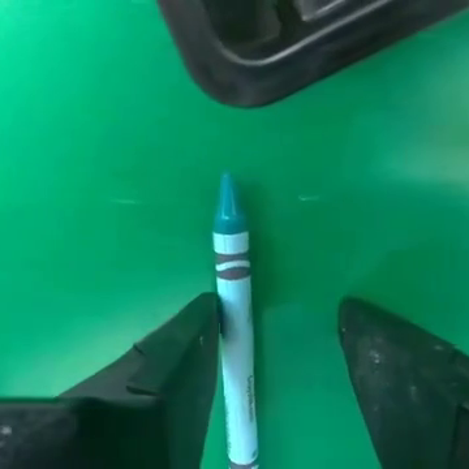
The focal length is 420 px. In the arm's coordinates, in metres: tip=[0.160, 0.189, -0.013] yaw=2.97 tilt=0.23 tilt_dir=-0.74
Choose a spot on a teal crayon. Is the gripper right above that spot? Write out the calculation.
Teal crayon: at (233, 300)
Going straight down, the gripper lands at: (283, 311)
Error right in the picture: about -0.010 m
Error up in the picture: about 0.006 m
Picture right, in the arm's axes = (cos(yaw), sin(yaw)) = (cos(2.97), sin(2.97)) = (-0.985, 0.171)
Picture up, in the arm's axes = (-sin(yaw), cos(yaw)) = (-0.171, -0.985)
Move = error right * picture right + error up * picture up = -0.010 * (-0.985, 0.171) + 0.006 * (-0.171, -0.985) = (0.009, -0.008) m
New position = tip + move = (0.160, 0.189) + (0.009, -0.008) = (0.169, 0.181) m
Length of the move = sqrt(0.009^2 + (-0.008)^2) = 0.012 m
Lined up (within 0.02 m)? 0.012 < 0.02, so yes
